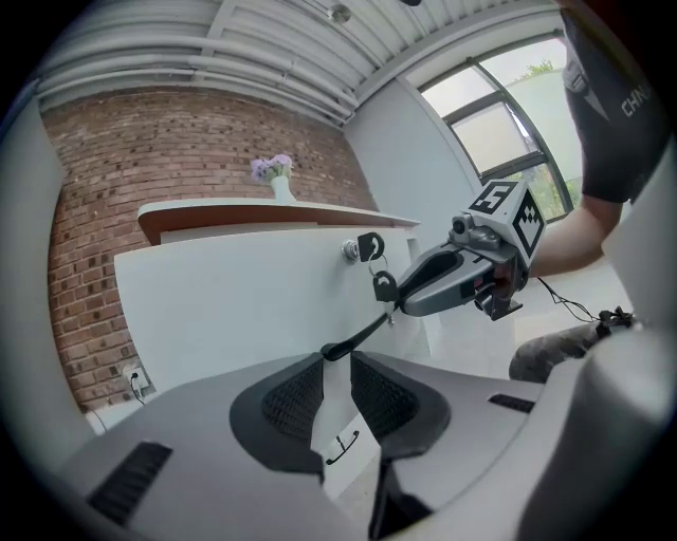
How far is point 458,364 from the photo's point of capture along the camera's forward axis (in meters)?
0.589

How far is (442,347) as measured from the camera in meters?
0.765

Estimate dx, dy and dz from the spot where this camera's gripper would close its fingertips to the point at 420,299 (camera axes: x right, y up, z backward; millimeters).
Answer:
(81, 22, -50)

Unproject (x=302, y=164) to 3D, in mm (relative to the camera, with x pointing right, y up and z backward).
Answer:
(-318, 940, -1243)

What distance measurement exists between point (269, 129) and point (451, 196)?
73.49 inches

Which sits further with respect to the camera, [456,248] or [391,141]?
[391,141]

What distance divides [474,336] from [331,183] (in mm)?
1668

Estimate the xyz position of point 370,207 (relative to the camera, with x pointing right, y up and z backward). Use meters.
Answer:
(0.392, 0.757, -1.827)

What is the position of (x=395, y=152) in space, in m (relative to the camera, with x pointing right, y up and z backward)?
(0.688, 1.427, -1.617)

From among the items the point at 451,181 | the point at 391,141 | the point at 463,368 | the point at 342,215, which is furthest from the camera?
the point at 391,141

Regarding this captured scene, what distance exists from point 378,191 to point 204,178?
1821mm

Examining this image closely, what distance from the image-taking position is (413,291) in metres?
0.173

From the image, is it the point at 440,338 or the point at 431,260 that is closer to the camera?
the point at 431,260

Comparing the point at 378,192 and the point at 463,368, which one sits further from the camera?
the point at 378,192

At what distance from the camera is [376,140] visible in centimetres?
171.6

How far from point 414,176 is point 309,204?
1.804m

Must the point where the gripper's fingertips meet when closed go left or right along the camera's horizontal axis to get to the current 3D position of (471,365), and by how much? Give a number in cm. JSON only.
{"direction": "right", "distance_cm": 60.0}

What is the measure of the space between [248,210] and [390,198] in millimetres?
1930

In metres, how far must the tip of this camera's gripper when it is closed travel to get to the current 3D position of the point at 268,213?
0.263

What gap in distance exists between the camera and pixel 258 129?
1.009 metres

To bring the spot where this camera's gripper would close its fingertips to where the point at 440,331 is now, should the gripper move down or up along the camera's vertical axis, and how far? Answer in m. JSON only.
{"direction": "down", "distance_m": 0.360}

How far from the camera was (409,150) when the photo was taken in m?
1.498

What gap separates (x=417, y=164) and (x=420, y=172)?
11.1cm

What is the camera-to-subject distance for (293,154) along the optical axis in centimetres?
120.5

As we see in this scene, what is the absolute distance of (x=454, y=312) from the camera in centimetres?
112.8

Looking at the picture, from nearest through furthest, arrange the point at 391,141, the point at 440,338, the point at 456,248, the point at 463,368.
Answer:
the point at 456,248 < the point at 463,368 < the point at 440,338 < the point at 391,141

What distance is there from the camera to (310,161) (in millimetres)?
1326
